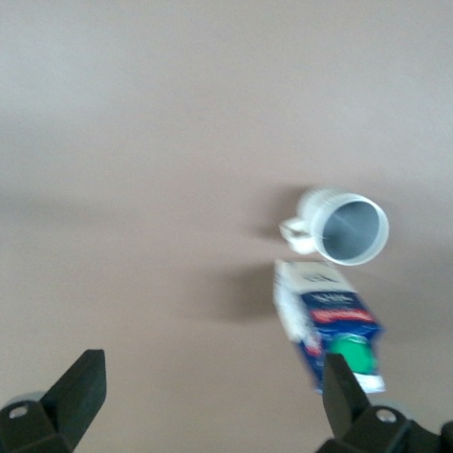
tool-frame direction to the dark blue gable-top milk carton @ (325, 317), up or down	Down
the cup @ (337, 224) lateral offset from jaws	Right: 0.151 m
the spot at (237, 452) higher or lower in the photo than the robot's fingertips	Lower
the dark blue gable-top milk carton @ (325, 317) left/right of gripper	Right
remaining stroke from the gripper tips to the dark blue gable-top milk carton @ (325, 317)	0.216 m
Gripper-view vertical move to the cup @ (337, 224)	Up
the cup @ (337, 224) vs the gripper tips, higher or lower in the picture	Higher
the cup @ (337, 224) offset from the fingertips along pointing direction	0.367 m
